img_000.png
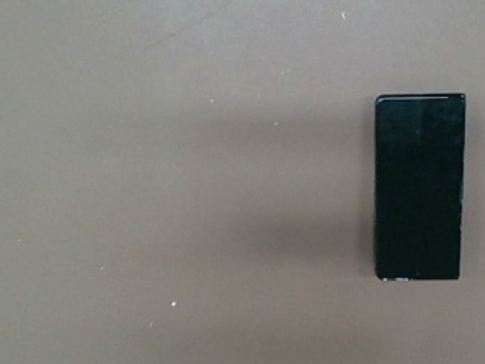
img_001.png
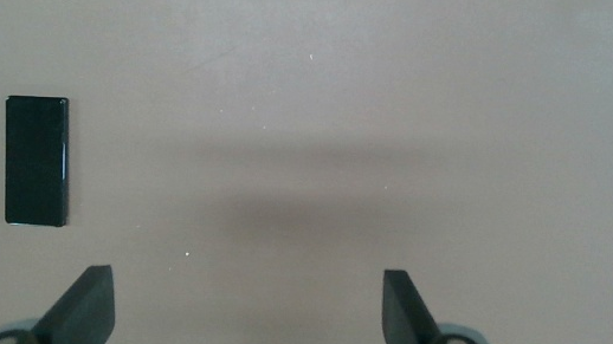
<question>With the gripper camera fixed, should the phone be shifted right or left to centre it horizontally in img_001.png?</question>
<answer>Right</answer>
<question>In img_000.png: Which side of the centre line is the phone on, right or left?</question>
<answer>Right</answer>
